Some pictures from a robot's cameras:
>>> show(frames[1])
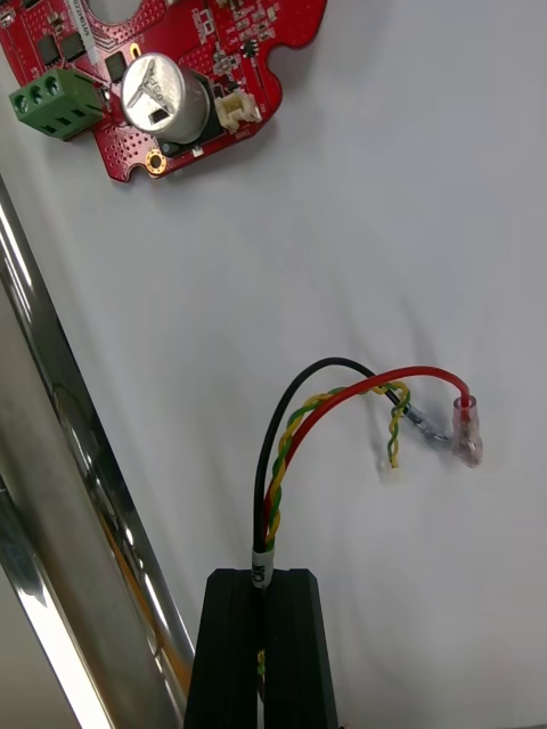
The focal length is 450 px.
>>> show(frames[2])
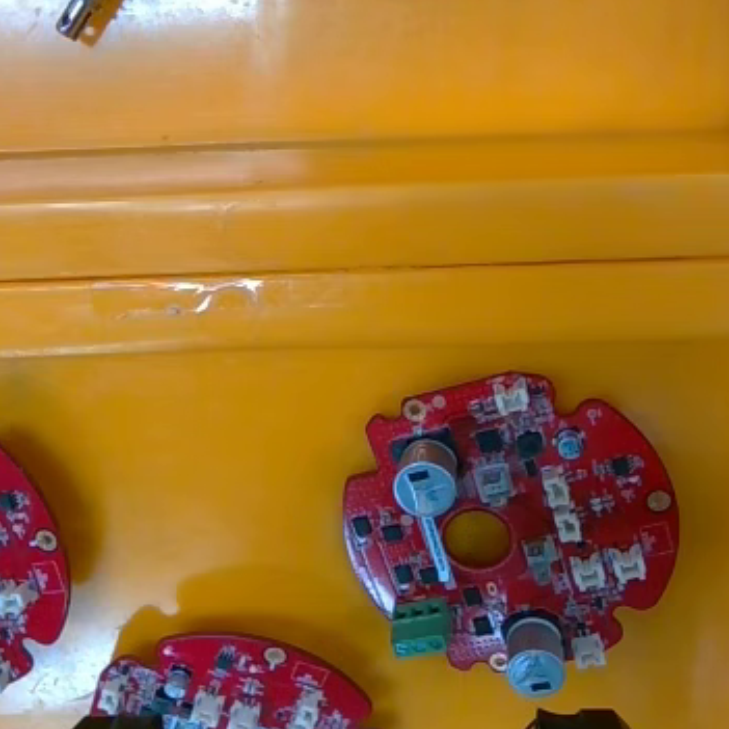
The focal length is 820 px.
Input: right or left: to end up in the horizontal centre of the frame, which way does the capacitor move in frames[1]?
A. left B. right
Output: B
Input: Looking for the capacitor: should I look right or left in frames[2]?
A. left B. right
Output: B
